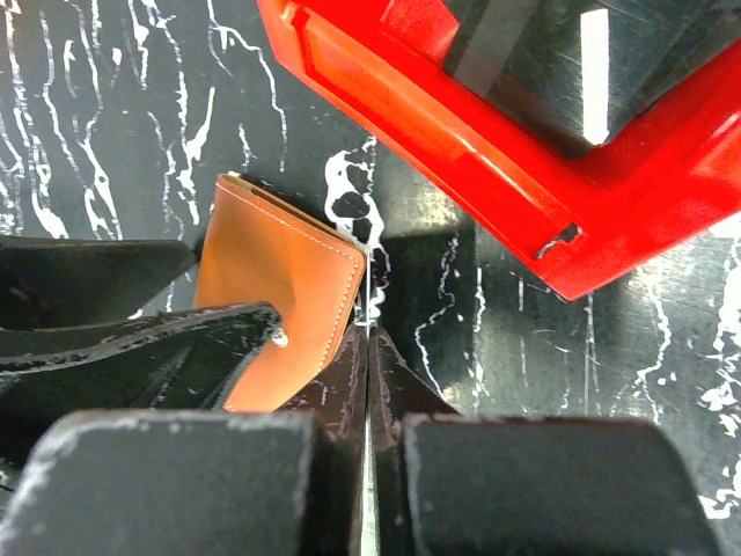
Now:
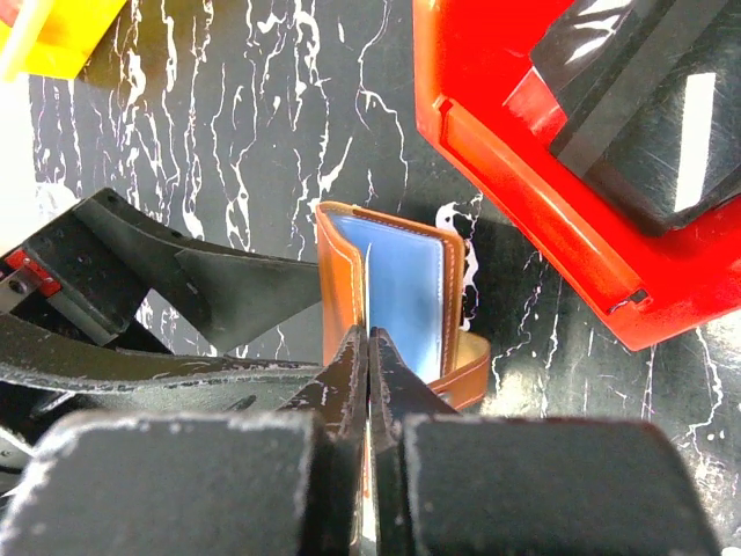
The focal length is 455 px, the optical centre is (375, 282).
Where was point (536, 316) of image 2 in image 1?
[457, 274]
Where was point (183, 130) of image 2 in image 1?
[12, 106]
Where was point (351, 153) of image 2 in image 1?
[216, 108]
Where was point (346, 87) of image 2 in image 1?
[195, 25]
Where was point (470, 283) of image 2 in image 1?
[377, 245]
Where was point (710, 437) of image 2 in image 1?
[661, 381]
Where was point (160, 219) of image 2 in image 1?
[11, 222]
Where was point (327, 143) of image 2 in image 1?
[185, 99]
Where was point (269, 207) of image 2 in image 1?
[134, 189]
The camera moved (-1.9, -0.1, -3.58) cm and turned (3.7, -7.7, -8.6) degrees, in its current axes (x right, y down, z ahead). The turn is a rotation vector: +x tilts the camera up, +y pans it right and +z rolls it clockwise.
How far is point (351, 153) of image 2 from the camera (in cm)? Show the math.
Same point in image 1: (216, 108)
Lens distortion: small
Without the rotation = (216, 108) rotated by (-3.7, 7.7, 8.6) degrees = (308, 130)
Disparity in x = 308 - 351 = -43 px
Pixels from centre = 308 - 375 = -67 px
Depth = (focal length · move right - pixels from centre · move ahead) / disparity = (455 · (-1.9) - (-67) · (-3.58)) / (-43) = (-864.5 - 239.86) / (-43) = -1104.36 / (-43) = 25.7 cm
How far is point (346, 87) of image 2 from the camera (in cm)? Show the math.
Same point in image 1: (195, 25)
Lens distortion: small
Without the rotation = (195, 25) rotated by (-3.7, 7.7, 8.6) degrees = (302, 53)
Disparity in x = 302 - 346 = -44 px
Pixels from centre = 302 - 375 = -73 px
Depth = (focal length · move right - pixels from centre · move ahead) / disparity = (455 · (-1.9) - (-73) · (-3.58)) / (-44) = (-864.5 - 261.34) / (-44) = -1125.84 / (-44) = 25.6 cm
